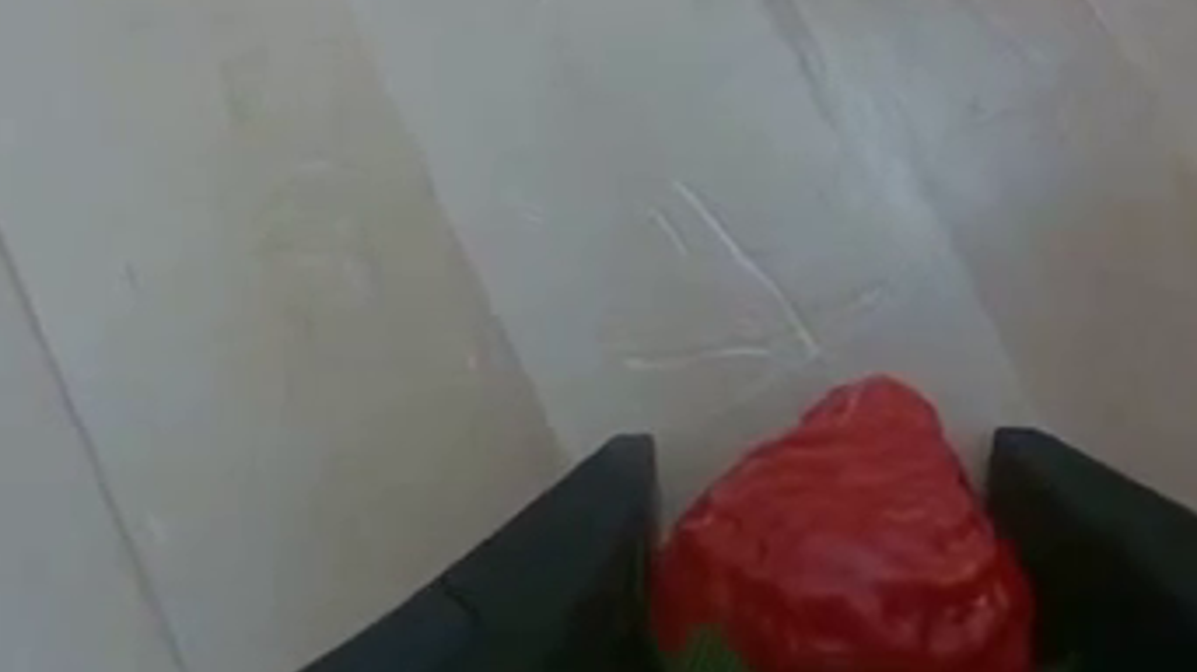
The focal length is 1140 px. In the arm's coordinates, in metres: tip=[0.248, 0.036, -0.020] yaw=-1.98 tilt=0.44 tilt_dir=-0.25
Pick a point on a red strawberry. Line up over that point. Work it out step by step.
Red strawberry: pixel (838, 568)
Spot straight below the gripper: (831, 473)
Offset right in the picture ≈ 0.000 m
Offset up in the picture ≈ -0.004 m
Picture right, in the arm's axes = (cos(yaw), sin(yaw)) = (cos(-1.98), sin(-1.98)) = (-0.398, -0.917)
Picture up, in the arm's axes = (-sin(yaw), cos(yaw)) = (0.917, -0.398)
Move = offset right × picture right + offset up × picture up = 0.000 × (-0.398, -0.917) + (-0.004) × (0.917, -0.398) = (-0.004, 0.002) m
Target = tip + move = (0.248, 0.036) + (-0.004, 0.002) = (0.244, 0.038) m
Length of the move = √((-0.004)² + 0.002²) = 0.004 m
Lined up before moving (within 0.02 m)? 0.004 < 0.02, so yes
